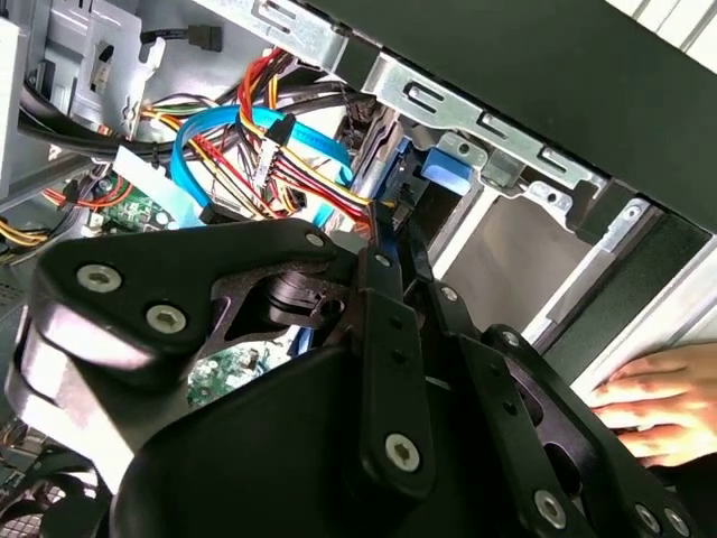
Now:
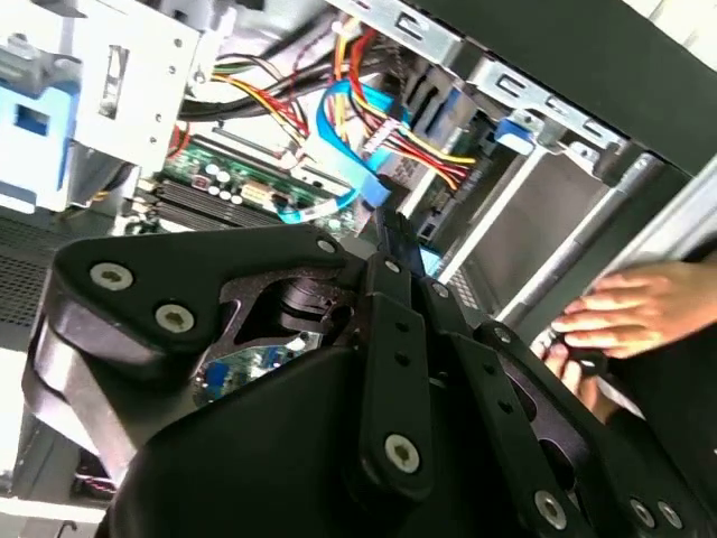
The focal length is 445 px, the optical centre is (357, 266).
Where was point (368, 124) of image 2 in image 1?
[254, 152]
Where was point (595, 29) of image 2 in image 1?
[531, 16]
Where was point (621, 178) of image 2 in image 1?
[605, 233]
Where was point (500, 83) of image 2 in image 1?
[408, 93]
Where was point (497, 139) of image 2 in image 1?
[426, 175]
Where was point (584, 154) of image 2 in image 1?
[551, 198]
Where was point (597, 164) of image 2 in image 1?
[570, 212]
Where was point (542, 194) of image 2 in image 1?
[527, 258]
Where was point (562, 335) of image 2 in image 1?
hidden
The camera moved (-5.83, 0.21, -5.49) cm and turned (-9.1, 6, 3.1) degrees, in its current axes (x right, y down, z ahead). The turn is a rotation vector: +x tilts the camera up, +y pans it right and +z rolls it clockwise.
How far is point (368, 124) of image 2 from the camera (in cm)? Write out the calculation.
Match in image 1: (254, 152)
Lens distortion: small
Without the rotation = (254, 152) rotated by (9.1, -6, -3.1) degrees = (187, 75)
Parallax in x = 187 − 368 = -181 px
Pixels from centre = 187 − 357 = -170 px
Depth = (focal length × move right − pixels from centre × move ahead) / parallax = (445 × (-5.83) − (-170) × (-5.49)) / (-181) = (-2594.35 − 933.3) / (-181) = -3527.65 / (-181) = 19.5 cm
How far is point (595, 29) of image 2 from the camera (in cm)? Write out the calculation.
Match in image 1: (531, 16)
Lens distortion: small
Without the rotation = (531, 16) rotated by (9.1, -6, -3.1) degrees = (479, -85)
Parallax in x = 479 − 595 = -116 px
Pixels from centre = 479 − 357 = 122 px
Depth = (focal length × move right − pixels from centre × move ahead) / parallax = (445 × (-5.83) − 122 × (-5.49)) / (-116) = (-2594.35 − (-669.78)) / (-116) = -1924.57 / (-116) = 16.6 cm
